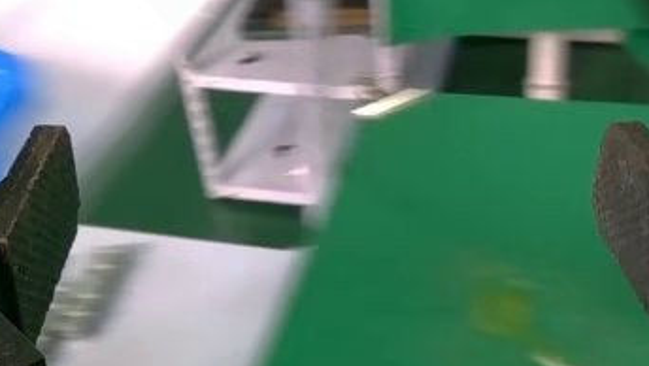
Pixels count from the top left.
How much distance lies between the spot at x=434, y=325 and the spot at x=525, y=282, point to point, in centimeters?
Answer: About 8.2 cm.
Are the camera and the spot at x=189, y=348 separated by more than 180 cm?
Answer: No
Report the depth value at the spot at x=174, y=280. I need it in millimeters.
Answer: Close to 832 mm.
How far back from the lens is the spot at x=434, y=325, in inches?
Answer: Around 23.9 in.
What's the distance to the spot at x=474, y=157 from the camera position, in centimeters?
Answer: It's 75.4 cm away.
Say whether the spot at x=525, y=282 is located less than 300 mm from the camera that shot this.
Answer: No
